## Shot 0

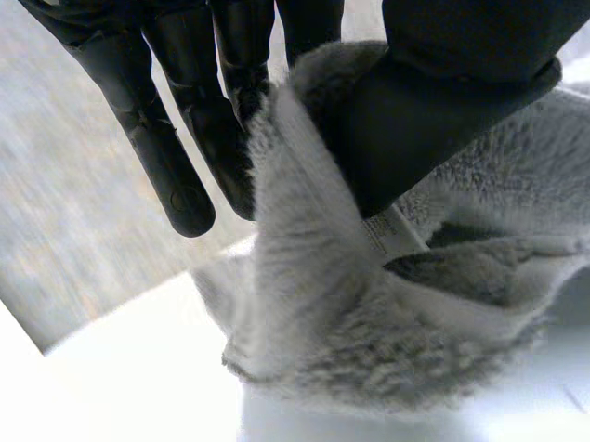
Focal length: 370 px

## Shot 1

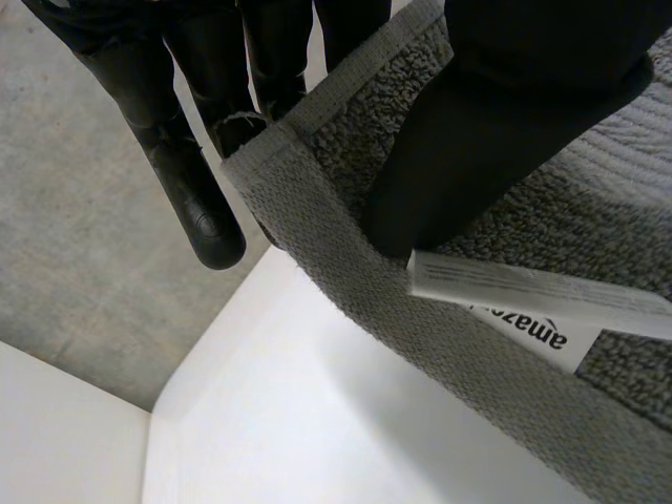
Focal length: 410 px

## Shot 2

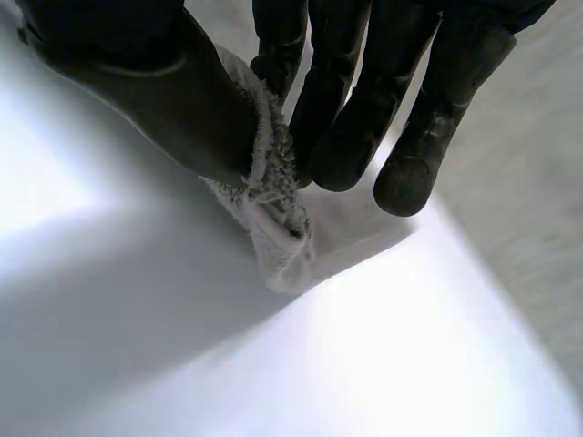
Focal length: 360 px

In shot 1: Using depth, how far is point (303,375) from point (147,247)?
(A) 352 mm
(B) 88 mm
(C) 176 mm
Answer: A
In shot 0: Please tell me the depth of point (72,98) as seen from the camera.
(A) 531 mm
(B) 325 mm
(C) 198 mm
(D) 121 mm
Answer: A
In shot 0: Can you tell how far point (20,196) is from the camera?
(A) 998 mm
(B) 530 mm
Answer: B
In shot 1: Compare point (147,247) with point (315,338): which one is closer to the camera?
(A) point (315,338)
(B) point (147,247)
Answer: A
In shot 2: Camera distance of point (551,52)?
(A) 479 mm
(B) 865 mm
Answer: A
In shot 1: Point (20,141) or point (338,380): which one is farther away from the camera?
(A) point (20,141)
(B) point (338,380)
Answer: A
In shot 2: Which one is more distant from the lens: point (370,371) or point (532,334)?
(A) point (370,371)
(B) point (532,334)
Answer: B
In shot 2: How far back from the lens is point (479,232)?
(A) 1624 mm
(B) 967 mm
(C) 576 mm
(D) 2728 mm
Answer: C
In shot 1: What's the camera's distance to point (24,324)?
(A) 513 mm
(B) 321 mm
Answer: A
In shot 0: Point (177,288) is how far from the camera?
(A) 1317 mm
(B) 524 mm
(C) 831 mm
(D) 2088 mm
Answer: B
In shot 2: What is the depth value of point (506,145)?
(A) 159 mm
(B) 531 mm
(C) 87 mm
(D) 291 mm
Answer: B
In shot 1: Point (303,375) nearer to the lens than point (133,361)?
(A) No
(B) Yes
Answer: B
